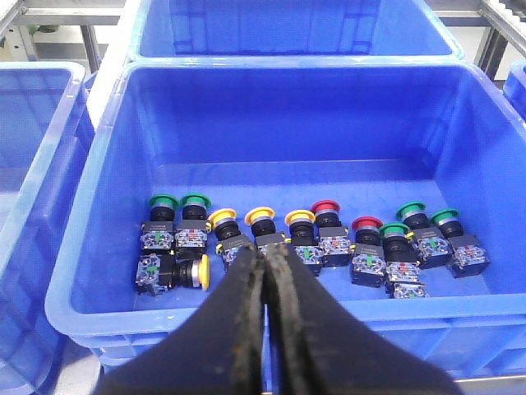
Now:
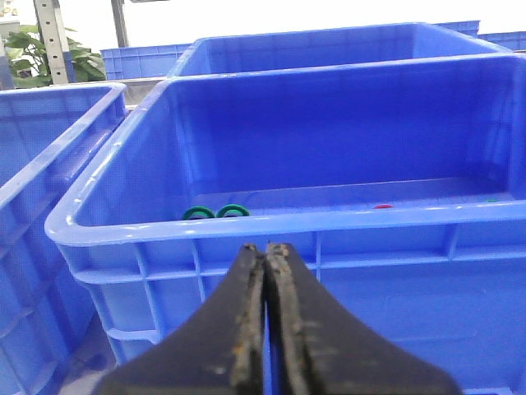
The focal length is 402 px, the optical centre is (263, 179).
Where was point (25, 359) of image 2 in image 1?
[29, 365]
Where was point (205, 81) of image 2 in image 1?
[168, 69]
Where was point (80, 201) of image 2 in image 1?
[71, 277]
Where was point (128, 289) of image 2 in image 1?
[117, 345]
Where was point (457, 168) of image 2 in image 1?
[397, 152]
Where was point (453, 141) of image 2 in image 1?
[397, 131]
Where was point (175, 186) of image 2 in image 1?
[140, 174]
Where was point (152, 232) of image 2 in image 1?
[138, 323]
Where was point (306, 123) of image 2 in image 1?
[266, 111]
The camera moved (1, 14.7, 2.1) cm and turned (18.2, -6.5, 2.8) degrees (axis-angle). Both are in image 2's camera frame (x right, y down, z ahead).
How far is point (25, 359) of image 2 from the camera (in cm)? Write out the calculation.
Match in image 1: (29, 365)
Lens distortion: small
Without the rotation = (29, 365) rotated by (-18.2, 6.5, -2.8) degrees = (55, 547)
Disparity in y = 547 - 359 = 188 px
Pixels from centre = 547 - 179 = 368 px
Depth = (focal length * move down - pixels from centre * move ahead) / disparity = (402 * 14.7 - 368 * 2.1) / 188 = (5909.4 - 772.8) / 188 = 5136.6 / 188 = 27.3 cm
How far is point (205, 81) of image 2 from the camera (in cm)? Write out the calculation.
Match in image 1: (168, 69)
Lens distortion: small
Without the rotation = (168, 69) rotated by (-18.2, 6.5, -2.8) degrees = (216, 204)
Disparity in y = 204 - 81 = 123 px
Pixels from centre = 204 - 179 = 25 px
Depth = (focal length * move down - pixels from centre * move ahead) / disparity = (402 * 14.7 - 25 * 2.1) / 123 = (5909.4 - 52.5) / 123 = 5856.9 / 123 = 47.6 cm
